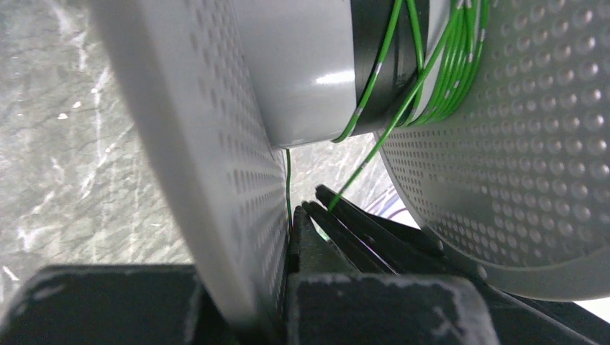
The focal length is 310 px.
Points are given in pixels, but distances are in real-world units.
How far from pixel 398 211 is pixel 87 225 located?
70.1 cm

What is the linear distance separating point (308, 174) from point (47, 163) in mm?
284

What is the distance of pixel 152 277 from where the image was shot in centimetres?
3.4

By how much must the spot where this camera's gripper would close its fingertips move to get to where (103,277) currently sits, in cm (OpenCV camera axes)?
(-1.6, -0.6, -11.5)

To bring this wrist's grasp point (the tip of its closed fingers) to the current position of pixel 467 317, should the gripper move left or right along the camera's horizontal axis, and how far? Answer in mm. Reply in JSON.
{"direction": "right", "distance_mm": 23}

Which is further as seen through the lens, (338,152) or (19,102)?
(338,152)

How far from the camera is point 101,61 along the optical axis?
191mm

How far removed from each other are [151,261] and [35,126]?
158 millimetres

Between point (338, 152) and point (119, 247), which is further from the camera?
point (338, 152)

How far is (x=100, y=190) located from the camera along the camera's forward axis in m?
0.227

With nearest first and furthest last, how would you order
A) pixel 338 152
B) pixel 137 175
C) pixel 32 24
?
pixel 32 24
pixel 137 175
pixel 338 152

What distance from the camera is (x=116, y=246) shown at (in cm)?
25.8

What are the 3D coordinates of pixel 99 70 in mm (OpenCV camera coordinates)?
(-128, -65, 193)

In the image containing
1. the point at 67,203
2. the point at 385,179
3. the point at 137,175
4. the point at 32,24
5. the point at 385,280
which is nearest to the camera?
the point at 385,280

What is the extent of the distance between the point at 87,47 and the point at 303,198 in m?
0.312

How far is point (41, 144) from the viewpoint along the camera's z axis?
0.188 metres

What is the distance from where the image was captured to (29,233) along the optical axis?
0.205 metres

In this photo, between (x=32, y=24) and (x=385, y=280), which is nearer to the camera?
(x=385, y=280)

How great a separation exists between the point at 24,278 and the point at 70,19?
0.586 feet

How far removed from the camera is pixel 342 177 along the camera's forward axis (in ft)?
1.651

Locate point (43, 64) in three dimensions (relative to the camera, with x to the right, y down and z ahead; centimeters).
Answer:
(-14.6, -6.2, 17.2)

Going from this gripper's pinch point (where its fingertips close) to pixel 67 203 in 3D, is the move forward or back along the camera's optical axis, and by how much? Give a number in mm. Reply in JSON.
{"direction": "forward", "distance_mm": 65}

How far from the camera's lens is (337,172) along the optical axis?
48.3 cm

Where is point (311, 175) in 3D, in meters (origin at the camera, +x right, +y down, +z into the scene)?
(0.010, 0.002, 0.433)

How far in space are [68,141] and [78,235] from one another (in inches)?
3.00

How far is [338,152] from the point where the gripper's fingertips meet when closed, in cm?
31.7

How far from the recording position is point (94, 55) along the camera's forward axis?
0.187m
